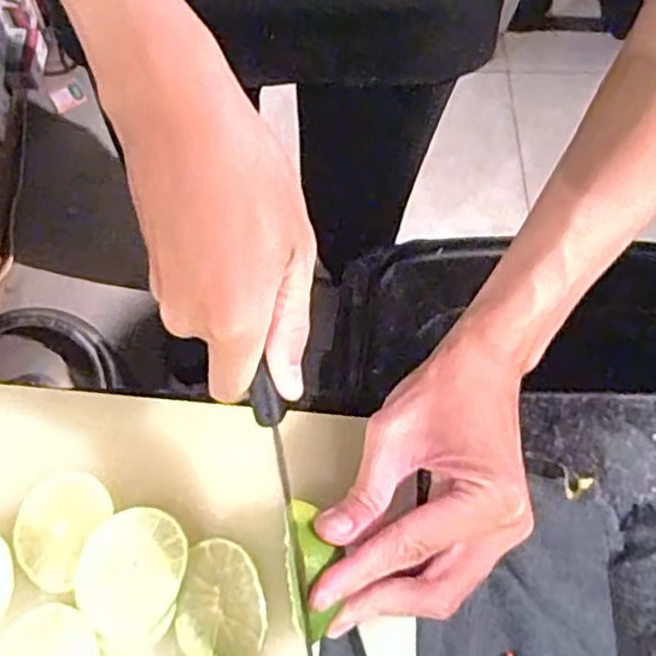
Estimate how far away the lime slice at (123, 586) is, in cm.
33.7
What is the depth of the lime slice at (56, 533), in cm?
34.5
